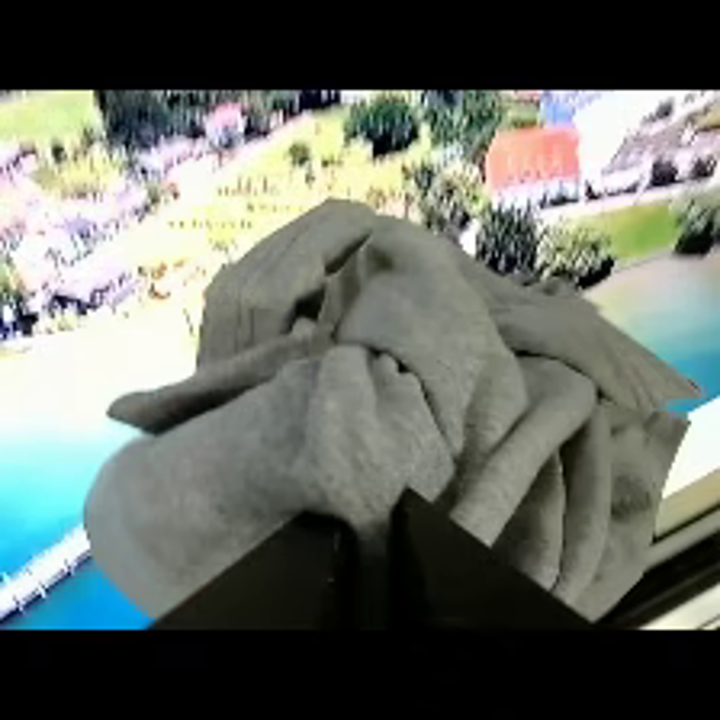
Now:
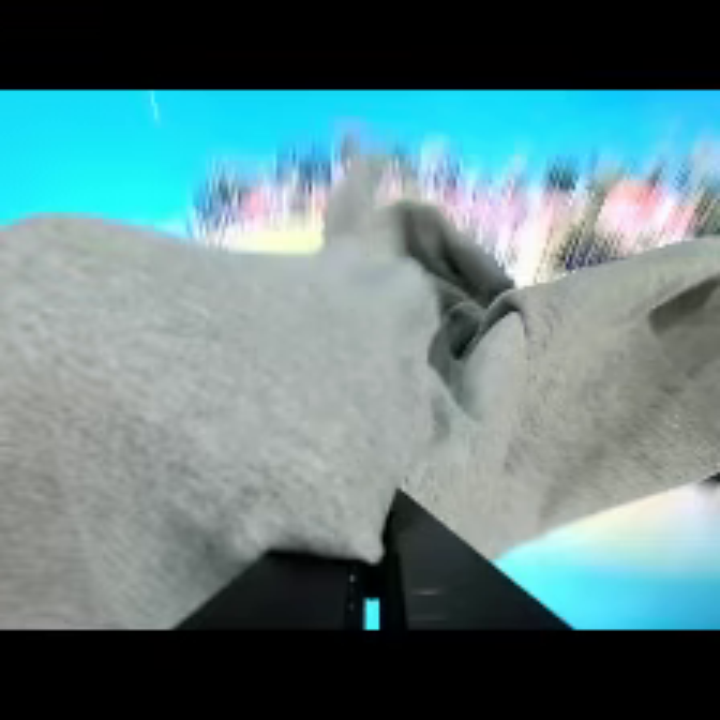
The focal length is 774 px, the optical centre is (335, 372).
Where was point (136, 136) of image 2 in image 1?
out of view
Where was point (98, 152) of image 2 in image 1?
out of view
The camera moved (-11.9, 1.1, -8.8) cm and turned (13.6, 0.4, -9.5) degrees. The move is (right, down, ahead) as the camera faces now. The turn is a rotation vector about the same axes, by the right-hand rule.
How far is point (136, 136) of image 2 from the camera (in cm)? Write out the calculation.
Match in image 1: out of view, so can't triangulate
Depth: about 55.4 cm
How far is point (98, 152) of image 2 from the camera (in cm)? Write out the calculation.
Match in image 1: out of view, so can't triangulate
Depth: about 54.7 cm
